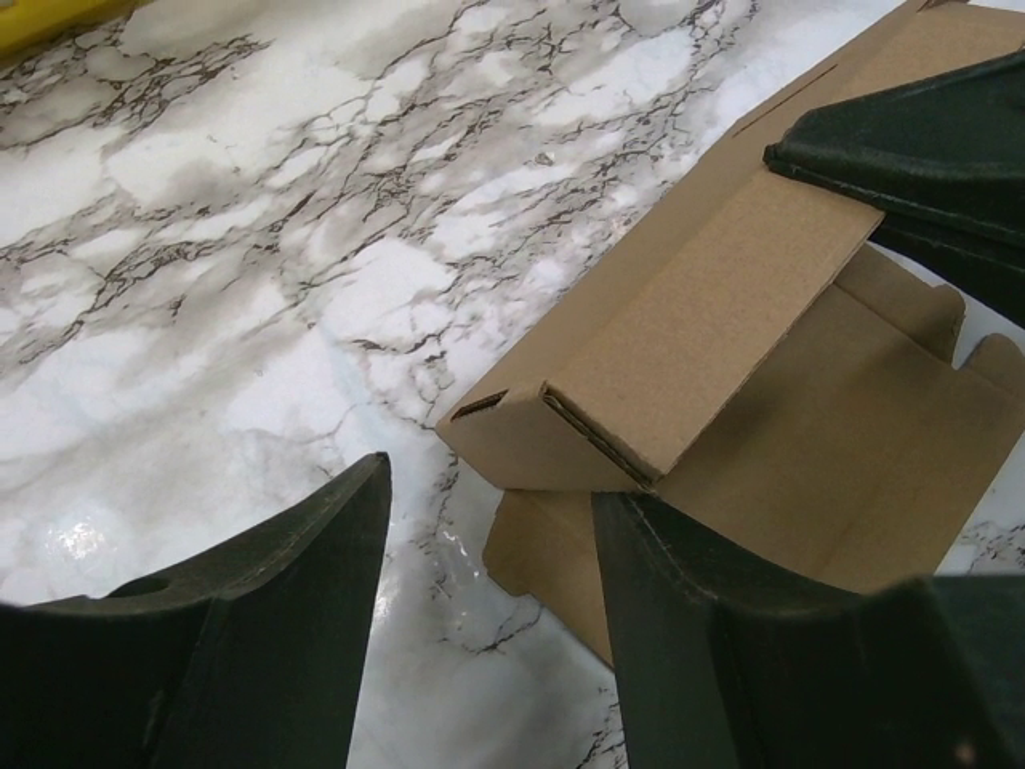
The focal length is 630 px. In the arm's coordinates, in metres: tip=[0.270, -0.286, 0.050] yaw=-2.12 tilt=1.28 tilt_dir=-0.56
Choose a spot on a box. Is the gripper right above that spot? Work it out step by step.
Box: pixel (748, 372)
Spot straight below the gripper: (489, 471)
Offset right in the image ≈ 0.042 m
Offset up in the image ≈ 0.001 m
Image right, in the arm's axes = (cos(yaw), sin(yaw)) = (cos(-2.12), sin(-2.12)) = (-0.522, -0.853)
Image up, in the arm's axes = (-sin(yaw), cos(yaw)) = (0.853, -0.522)
Move = offset right × image right + offset up × image up = 0.042 × (-0.522, -0.853) + 0.001 × (0.853, -0.522) = (-0.021, -0.036) m
Target = tip + move = (0.270, -0.286) + (-0.021, -0.036) = (0.249, -0.322) m
Distance to move = √((-0.021)² + (-0.036)²) = 0.042 m
Lined up (within 0.02 m)? 0.042 ≥ 0.02, so no
